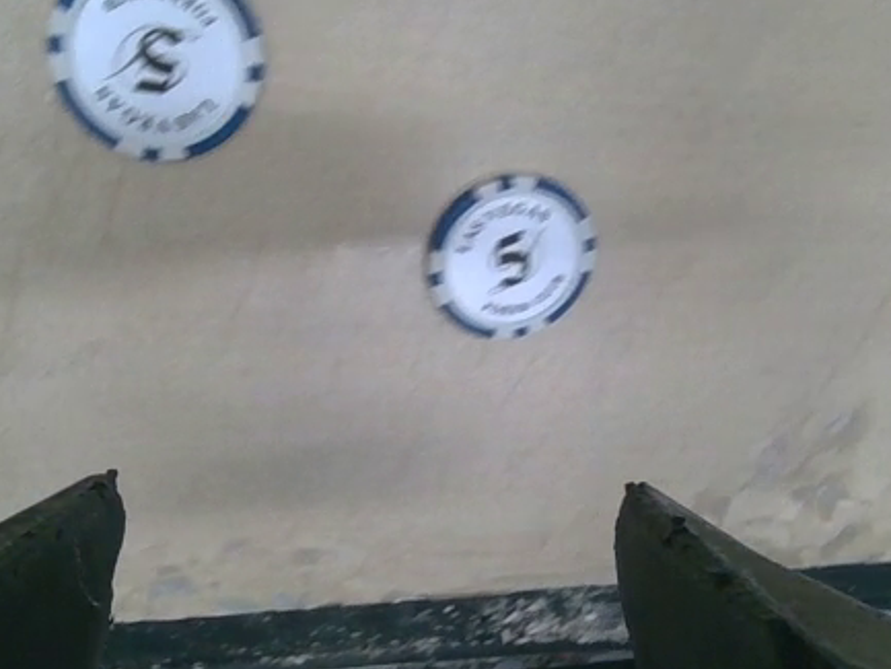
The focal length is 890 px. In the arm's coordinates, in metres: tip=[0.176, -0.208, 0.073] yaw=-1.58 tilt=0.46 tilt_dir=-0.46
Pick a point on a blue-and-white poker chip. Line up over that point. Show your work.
Blue-and-white poker chip: pixel (157, 38)
Going straight down, the gripper lands at: (319, 338)
Offset right in the image ≈ -0.030 m
Offset up in the image ≈ 0.068 m
Image right, in the arm's axes = (cos(yaw), sin(yaw)) = (cos(-1.58), sin(-1.58)) = (-0.009, -1.000)
Image up, in the arm's axes = (-sin(yaw), cos(yaw)) = (1.000, -0.009)
Move = offset right × image right + offset up × image up = -0.030 × (-0.009, -1.000) + 0.068 × (1.000, -0.009) = (0.068, 0.029) m
Target = tip + move = (0.176, -0.208) + (0.068, 0.029) = (0.244, -0.179) m
Distance to move = √(0.068² + 0.029²) = 0.074 m
Already lined up (within 0.02 m)? 0.074 ≥ 0.02, so no
